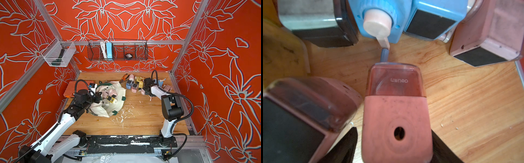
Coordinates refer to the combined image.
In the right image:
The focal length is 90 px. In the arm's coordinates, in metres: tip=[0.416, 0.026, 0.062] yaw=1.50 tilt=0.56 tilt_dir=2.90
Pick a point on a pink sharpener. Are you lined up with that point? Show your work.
Pink sharpener: at (395, 107)
Going straight down, the gripper lands at: (391, 131)
Gap right in the image ≈ 0.000 m
Gap up in the image ≈ 0.029 m
Image right, in the arm's axes = (cos(yaw), sin(yaw)) = (cos(1.50), sin(1.50)) = (0.071, 0.997)
Image up, in the arm's axes = (-sin(yaw), cos(yaw)) = (-0.997, 0.071)
Move = gap right * image right + gap up * image up = 0.000 * (0.071, 0.997) + 0.029 * (-0.997, 0.071) = (-0.029, 0.002) m
New position = tip + move = (0.416, 0.026) + (-0.029, 0.002) = (0.387, 0.028) m
Distance to move = sqrt((-0.029)^2 + 0.002^2) = 0.029 m
Lined up (within 0.02 m)? 0.029 >= 0.02, so no
